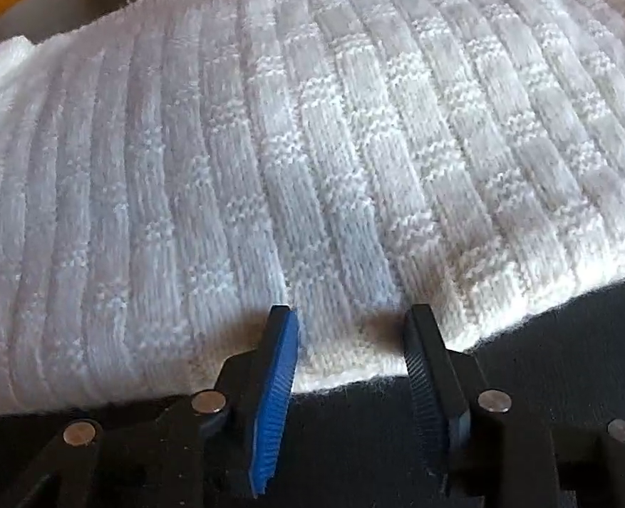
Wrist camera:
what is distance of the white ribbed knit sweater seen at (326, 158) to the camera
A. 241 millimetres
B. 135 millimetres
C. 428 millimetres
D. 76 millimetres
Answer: B
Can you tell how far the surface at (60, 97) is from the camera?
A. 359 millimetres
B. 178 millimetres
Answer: B
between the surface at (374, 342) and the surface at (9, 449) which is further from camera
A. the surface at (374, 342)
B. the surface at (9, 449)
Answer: B
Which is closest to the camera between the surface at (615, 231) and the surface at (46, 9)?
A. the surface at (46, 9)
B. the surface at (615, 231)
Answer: B
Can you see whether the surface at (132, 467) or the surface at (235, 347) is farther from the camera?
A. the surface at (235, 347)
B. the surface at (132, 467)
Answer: A
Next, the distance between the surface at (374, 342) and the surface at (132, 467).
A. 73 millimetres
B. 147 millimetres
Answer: A
